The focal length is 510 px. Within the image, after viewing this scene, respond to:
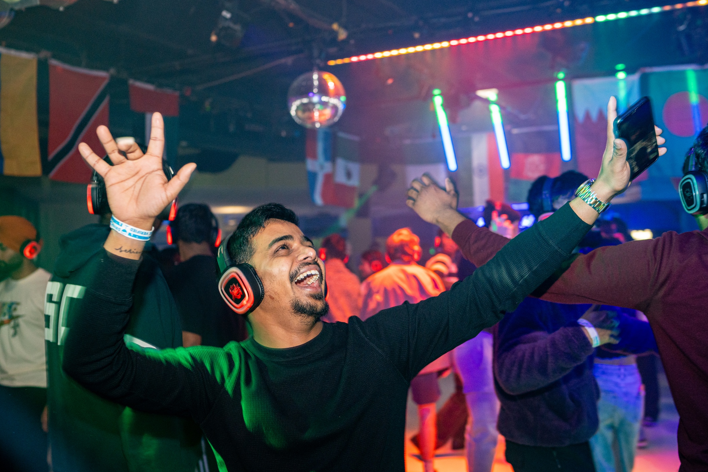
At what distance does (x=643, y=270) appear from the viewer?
53.0 inches

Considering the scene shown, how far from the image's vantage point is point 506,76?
707cm

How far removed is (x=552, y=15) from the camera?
15.9 ft

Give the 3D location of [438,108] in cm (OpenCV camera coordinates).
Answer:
(115, -174, 702)

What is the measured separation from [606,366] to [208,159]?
715 centimetres

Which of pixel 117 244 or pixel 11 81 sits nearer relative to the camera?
pixel 117 244

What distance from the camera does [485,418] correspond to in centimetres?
362

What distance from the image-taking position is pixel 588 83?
643 cm

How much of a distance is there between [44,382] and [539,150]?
10319 millimetres

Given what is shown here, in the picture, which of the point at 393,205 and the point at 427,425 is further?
the point at 393,205

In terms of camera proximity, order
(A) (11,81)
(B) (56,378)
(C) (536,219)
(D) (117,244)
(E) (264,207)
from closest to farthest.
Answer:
1. (D) (117,244)
2. (E) (264,207)
3. (B) (56,378)
4. (C) (536,219)
5. (A) (11,81)

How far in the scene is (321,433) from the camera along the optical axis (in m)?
1.38

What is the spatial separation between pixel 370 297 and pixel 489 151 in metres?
6.72

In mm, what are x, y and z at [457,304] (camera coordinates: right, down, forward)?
(297, 198, 1466)

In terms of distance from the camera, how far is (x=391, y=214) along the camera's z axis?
14.6m

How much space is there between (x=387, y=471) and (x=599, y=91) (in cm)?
631

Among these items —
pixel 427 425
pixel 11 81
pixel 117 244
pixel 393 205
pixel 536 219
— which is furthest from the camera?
pixel 393 205

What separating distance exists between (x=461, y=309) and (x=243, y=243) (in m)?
0.71

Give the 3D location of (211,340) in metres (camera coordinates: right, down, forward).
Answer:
(-0.79, 0.57, 2.84)

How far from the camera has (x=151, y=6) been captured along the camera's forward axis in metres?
5.74

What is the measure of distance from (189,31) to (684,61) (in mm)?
6165

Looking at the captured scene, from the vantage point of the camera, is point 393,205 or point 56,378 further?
point 393,205

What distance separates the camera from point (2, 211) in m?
9.36
